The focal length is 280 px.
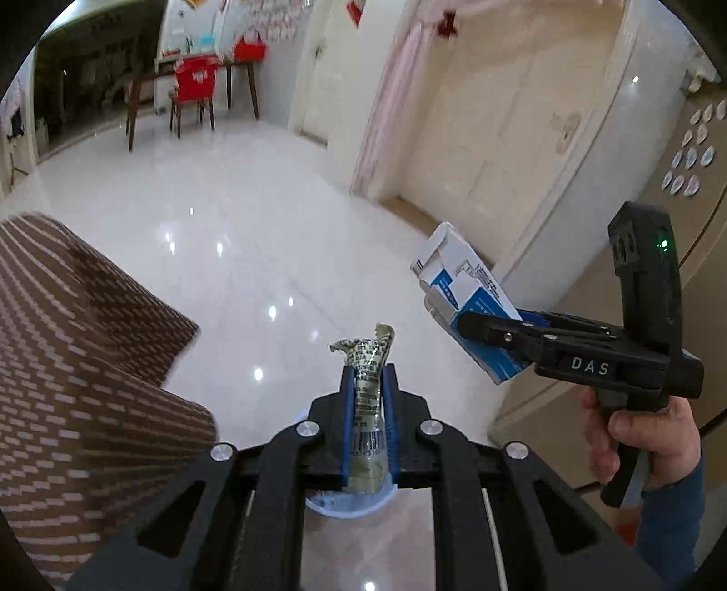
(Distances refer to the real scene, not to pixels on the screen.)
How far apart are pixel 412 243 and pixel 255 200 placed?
924 mm

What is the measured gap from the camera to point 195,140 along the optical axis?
192.3 centimetres

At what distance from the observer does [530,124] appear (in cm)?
104.2

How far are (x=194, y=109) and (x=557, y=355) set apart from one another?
150.14 inches

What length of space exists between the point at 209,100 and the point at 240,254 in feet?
6.943

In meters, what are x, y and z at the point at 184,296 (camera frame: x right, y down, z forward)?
(-0.701, -0.032, 0.919)

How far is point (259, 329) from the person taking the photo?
92.4 cm

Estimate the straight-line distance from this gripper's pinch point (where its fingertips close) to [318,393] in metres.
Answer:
0.759

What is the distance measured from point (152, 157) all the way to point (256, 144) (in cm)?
96.1

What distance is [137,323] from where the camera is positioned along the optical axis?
0.191 metres

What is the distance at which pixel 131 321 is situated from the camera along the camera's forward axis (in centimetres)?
18.2

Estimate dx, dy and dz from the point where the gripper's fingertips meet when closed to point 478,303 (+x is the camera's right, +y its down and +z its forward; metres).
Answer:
(0.080, -0.035, 0.057)

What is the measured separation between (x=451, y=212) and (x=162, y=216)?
1722 mm

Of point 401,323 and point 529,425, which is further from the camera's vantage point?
point 401,323

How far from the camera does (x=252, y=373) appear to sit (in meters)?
0.817

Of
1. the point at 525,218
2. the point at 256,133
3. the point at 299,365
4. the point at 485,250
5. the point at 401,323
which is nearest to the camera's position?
the point at 299,365

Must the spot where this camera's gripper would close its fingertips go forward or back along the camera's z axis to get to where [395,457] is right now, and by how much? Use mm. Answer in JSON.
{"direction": "back", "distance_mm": 61}

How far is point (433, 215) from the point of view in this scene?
175.0cm

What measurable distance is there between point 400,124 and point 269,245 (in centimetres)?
97.0

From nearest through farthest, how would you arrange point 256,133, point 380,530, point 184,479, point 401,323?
point 184,479 < point 380,530 < point 401,323 < point 256,133

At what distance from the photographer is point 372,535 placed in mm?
582

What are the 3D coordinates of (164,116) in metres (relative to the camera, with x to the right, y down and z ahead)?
(-2.744, -2.556, 2.400)

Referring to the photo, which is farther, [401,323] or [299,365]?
[401,323]

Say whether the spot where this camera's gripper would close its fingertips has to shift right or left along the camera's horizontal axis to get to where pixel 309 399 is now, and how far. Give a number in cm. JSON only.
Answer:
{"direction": "left", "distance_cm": 17.4}

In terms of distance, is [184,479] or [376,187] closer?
[184,479]

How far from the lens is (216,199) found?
1361 millimetres

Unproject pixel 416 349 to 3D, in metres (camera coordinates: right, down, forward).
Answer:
(0.191, 0.170, 1.043)
